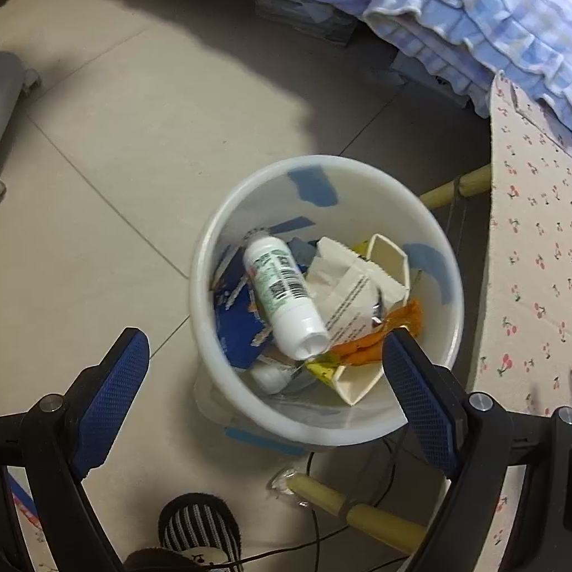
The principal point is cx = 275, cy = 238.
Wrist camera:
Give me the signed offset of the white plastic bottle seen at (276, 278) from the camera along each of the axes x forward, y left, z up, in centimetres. [23.6, -0.6, -2.6]
